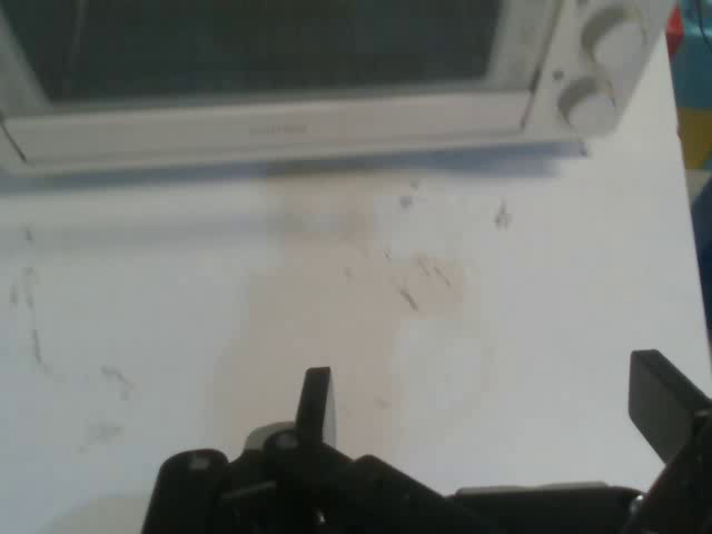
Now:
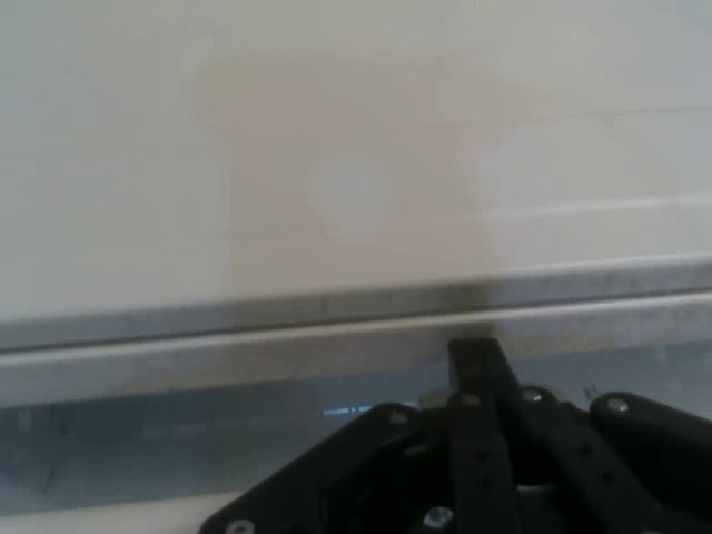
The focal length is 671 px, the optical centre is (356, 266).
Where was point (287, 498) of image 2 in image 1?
on the gripper
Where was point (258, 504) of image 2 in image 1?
on the gripper
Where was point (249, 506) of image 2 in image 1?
on the gripper
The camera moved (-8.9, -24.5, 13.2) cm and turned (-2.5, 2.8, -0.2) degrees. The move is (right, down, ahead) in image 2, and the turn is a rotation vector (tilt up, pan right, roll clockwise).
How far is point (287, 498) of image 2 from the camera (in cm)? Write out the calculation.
Same point in image 1: it moves with the camera, so can't triangulate
Estimated depth ≈ 10.7 cm
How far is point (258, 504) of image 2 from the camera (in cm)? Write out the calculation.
Same point in image 1: it moves with the camera, so can't triangulate
Estimated depth ≈ 10.6 cm
